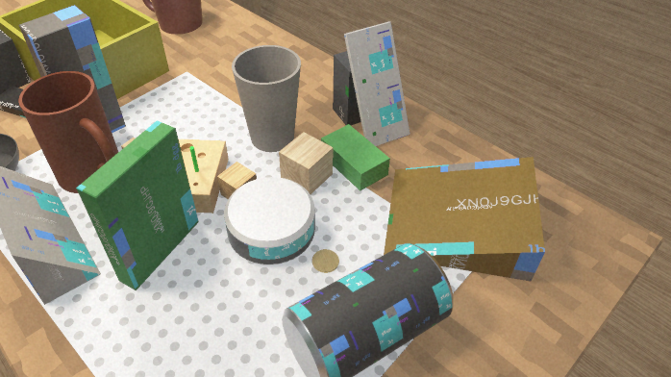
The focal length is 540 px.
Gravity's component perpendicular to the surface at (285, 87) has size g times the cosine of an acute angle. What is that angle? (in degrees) 84
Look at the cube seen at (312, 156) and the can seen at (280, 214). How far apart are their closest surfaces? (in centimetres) 1.5
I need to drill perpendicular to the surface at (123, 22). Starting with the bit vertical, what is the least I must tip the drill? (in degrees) 90
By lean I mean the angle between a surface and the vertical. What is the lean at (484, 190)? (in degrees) 72
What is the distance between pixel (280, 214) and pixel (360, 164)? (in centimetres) 10.8
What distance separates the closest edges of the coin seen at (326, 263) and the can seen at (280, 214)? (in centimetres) 0.8
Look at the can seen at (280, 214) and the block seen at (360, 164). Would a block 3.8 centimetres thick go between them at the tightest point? yep
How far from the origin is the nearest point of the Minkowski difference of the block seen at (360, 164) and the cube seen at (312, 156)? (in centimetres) 0.8
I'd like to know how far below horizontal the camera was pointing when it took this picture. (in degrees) 47
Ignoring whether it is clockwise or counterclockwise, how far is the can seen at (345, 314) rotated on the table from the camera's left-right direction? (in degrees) 33
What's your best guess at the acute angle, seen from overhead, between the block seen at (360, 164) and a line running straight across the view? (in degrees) 52
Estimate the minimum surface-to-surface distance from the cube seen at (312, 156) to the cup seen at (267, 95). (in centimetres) 2.2
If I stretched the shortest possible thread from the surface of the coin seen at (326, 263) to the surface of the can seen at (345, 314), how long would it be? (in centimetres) 3.9
